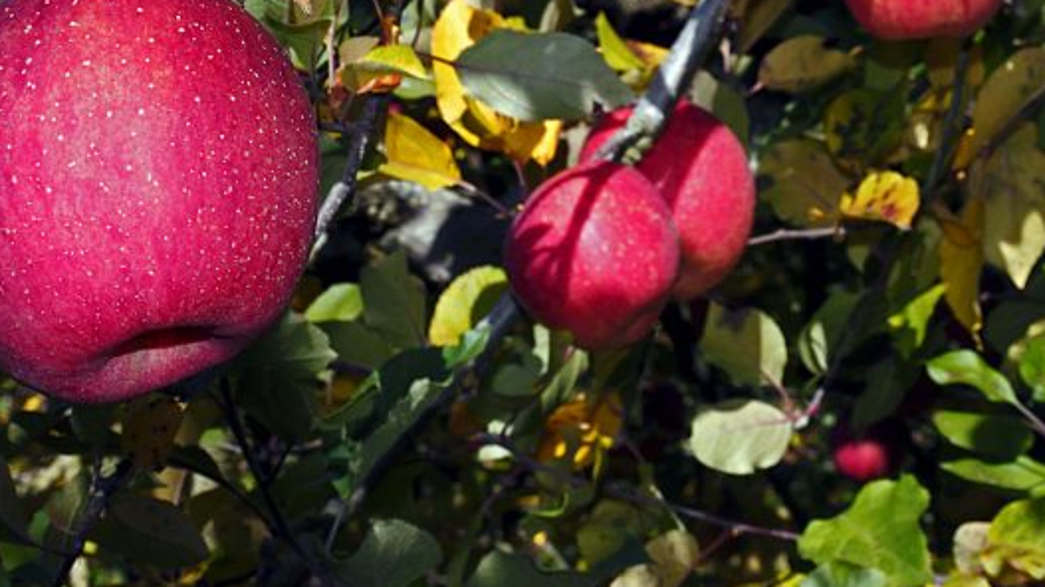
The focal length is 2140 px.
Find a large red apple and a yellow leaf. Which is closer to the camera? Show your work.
Large red apple: pixel (117, 181), depth ≈ 48.7 cm
Yellow leaf: pixel (1018, 203), depth ≈ 76.5 cm
Depths: 48.7 < 76.5
Closer: large red apple
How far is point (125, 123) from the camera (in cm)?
48.9
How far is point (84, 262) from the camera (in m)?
0.486
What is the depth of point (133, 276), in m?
0.489
